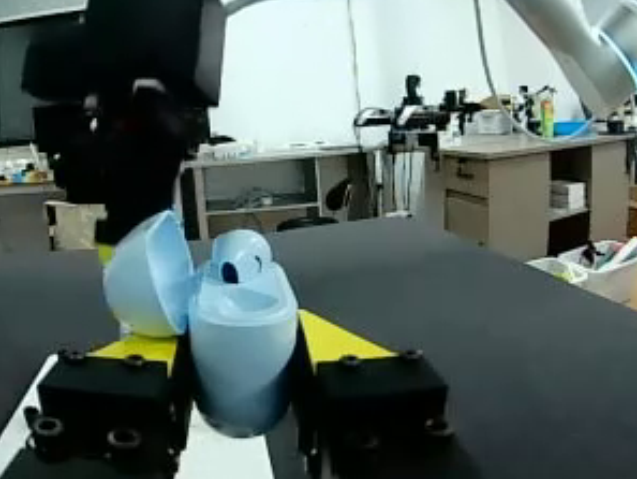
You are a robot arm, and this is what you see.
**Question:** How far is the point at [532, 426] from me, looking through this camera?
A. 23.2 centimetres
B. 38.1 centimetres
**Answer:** A

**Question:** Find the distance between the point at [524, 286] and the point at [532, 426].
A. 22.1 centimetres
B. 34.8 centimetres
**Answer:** A

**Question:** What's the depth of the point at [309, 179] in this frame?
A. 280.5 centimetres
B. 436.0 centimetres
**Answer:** A

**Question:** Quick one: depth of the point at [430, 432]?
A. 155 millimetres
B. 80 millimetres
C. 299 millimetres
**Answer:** B

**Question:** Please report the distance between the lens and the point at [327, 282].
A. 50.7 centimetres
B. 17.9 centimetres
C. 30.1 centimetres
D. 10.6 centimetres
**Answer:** A

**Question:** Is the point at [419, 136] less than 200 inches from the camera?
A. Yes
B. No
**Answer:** A

